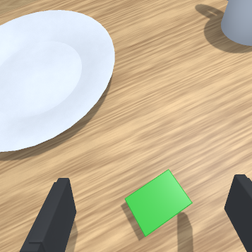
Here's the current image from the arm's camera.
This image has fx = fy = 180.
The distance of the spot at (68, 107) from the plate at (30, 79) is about 7.8 cm.
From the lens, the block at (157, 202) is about 14.0 cm away.
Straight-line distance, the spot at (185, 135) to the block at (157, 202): 7.2 cm.
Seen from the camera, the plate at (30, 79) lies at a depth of 23.6 cm.
